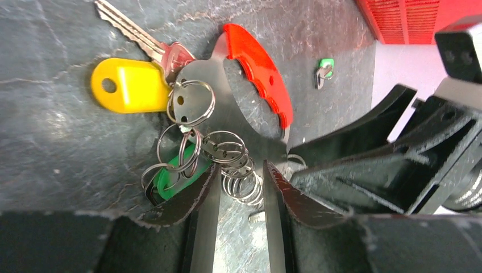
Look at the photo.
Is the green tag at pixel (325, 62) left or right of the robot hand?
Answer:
right
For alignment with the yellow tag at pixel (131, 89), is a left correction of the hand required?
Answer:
yes
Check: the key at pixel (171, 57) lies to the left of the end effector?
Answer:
yes
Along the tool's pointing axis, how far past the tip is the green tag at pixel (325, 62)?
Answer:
approx. 7.0 in
